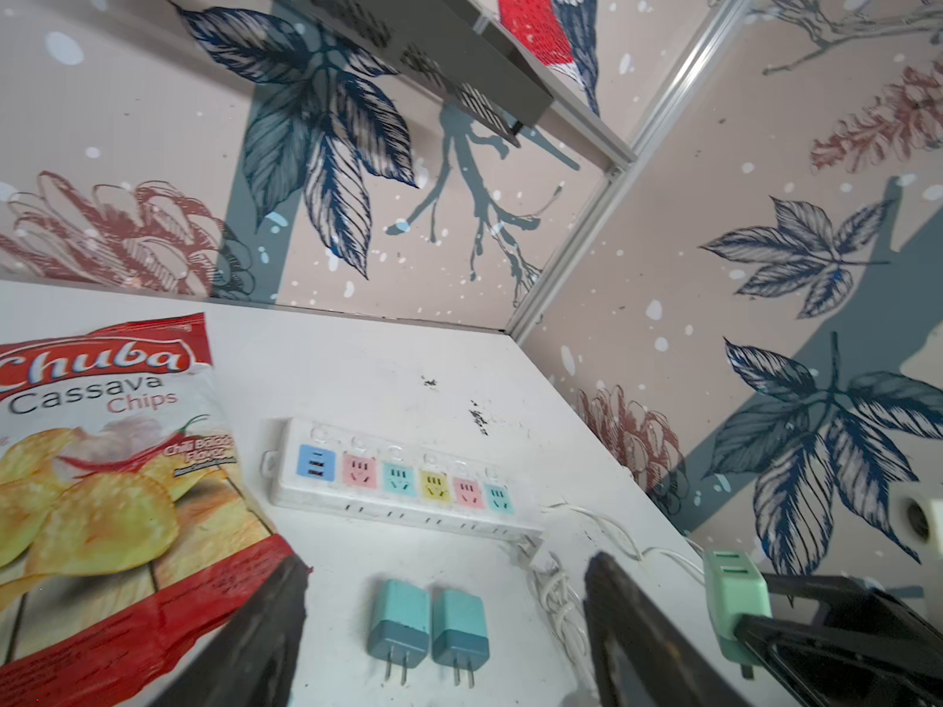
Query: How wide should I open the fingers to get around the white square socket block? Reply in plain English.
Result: The breadth of the white square socket block is about 0.080 meters.
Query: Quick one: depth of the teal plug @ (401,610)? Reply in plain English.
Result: The camera sees the teal plug @ (401,610) at a depth of 0.311 meters.
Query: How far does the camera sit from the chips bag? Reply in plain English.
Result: The chips bag lies at roughly 0.236 meters from the camera.
